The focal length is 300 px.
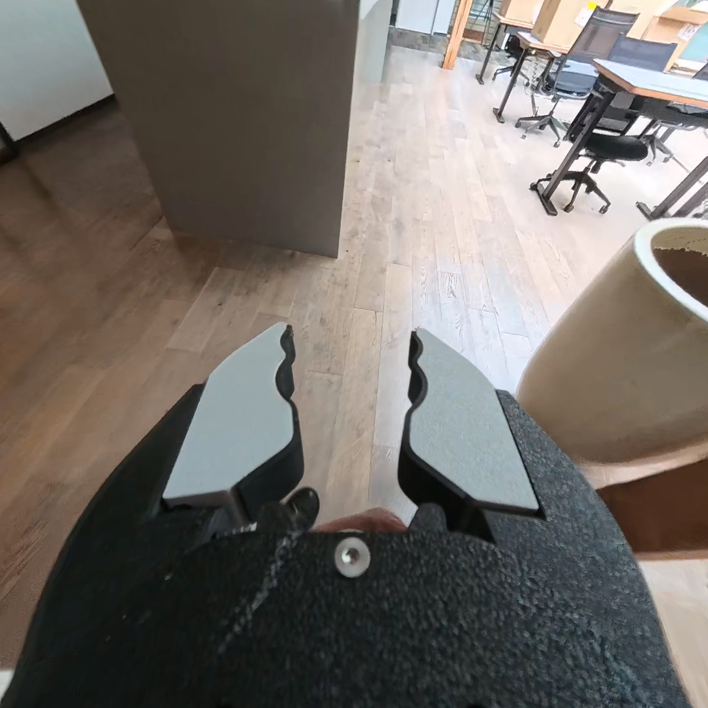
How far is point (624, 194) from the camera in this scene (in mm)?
3057

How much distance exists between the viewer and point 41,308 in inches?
55.65

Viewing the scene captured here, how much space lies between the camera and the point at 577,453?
104.5 centimetres

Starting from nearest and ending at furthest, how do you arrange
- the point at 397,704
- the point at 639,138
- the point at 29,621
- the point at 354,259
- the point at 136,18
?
the point at 397,704
the point at 29,621
the point at 136,18
the point at 354,259
the point at 639,138

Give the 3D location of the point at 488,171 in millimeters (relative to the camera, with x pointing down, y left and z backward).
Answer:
(-1830, -1347, -2976)

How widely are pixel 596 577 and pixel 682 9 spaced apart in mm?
5691

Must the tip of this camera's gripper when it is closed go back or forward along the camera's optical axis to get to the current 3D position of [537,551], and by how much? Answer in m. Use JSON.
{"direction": "back", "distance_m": 0.088}

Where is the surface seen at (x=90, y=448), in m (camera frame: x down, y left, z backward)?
(0.344, 0.960, -1.084)

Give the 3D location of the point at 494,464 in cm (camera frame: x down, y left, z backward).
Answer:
(2.6, -3.3, -6.9)

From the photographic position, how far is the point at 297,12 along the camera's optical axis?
1.07 meters

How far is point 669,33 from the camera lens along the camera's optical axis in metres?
3.21

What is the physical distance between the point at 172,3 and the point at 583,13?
173.95 inches

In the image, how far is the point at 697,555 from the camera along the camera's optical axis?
73.5cm

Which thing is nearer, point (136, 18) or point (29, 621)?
point (29, 621)

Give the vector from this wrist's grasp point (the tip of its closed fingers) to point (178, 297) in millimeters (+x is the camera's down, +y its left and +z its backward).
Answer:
(-287, 921, -1415)

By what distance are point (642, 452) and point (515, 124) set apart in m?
4.83

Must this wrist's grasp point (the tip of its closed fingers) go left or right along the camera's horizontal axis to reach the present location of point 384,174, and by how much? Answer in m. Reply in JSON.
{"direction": "right", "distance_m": 0.270}

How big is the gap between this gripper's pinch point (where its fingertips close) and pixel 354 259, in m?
1.86

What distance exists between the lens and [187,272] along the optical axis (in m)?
1.67

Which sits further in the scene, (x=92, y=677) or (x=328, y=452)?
(x=328, y=452)

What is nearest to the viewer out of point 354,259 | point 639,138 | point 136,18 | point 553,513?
point 553,513

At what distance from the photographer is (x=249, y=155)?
1.47 meters

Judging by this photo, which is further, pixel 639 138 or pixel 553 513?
pixel 639 138

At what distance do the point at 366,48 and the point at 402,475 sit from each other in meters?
5.82

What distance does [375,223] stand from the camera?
7.161ft

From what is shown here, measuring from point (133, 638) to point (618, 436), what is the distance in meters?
1.18

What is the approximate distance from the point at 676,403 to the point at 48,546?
5.868 ft
